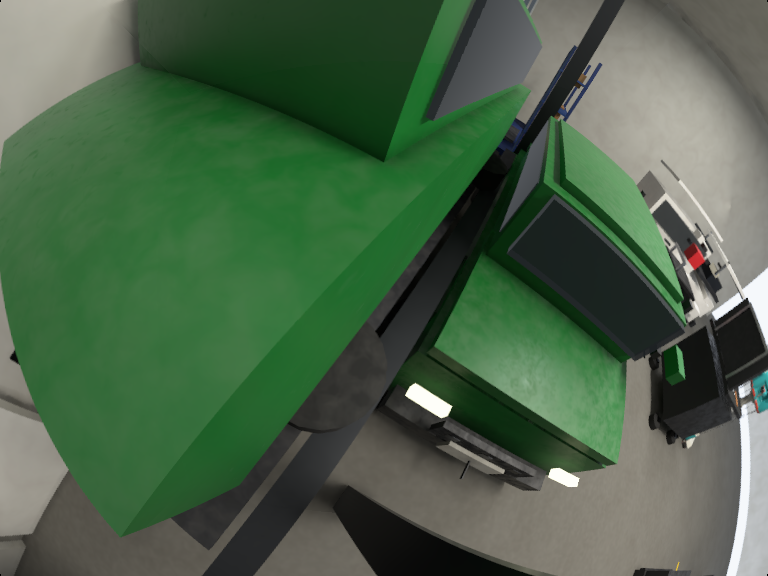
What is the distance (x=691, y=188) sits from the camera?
315.3 centimetres

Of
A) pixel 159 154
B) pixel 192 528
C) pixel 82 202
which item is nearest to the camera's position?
pixel 82 202

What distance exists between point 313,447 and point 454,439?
62.9cm

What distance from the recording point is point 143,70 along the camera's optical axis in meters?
0.379

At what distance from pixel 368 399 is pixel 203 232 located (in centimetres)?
51.7

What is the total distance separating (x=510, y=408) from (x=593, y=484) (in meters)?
1.550

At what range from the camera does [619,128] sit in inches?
139.99

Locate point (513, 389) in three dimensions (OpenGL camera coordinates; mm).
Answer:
(426, -334, -844)

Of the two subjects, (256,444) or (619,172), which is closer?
(256,444)

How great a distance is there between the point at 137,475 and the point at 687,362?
11.911 ft

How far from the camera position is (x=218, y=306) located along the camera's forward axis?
0.181 m

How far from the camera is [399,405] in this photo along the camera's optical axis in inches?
45.33

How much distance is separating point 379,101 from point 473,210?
1207 millimetres

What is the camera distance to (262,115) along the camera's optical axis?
0.328 meters

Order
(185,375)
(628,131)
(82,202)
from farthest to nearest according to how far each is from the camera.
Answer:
(628,131)
(82,202)
(185,375)

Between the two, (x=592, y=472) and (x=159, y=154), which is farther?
(x=592, y=472)

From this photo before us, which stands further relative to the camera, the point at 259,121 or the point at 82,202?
the point at 259,121

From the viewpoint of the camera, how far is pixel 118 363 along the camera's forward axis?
0.439 feet

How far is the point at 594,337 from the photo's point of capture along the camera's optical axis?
1.080 metres

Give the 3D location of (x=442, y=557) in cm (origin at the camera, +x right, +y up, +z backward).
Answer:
(8.9, -41.0, -29.6)

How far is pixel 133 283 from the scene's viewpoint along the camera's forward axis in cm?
16.6

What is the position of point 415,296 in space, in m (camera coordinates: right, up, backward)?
(0.108, -0.029, -0.987)

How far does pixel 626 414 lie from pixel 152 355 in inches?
119.82
